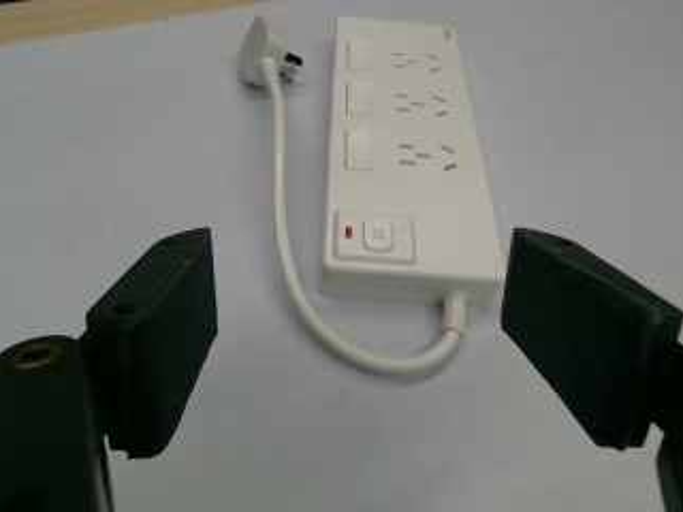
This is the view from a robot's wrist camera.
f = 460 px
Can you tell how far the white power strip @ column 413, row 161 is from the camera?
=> around 25.1 cm
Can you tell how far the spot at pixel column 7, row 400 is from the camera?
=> around 6.0 cm
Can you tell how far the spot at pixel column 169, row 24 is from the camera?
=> around 34.4 cm
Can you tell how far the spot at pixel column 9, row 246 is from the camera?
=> around 22.5 cm
